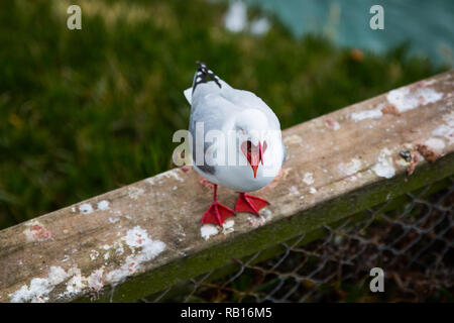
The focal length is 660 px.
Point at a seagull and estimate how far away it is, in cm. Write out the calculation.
Position in the image: (244, 146)
Edge pixels: (204, 64), (252, 213)
Size in the image = √((252 - 204)² + (213 - 64)²) = 157 px
True size ≈ 22.0 cm
Distance from the camera = focal length × true size / size in the image = 660 × 22.0 / 157 = 92.5 cm
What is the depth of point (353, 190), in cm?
97.1
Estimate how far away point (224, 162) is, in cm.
92.2
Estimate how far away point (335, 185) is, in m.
0.97
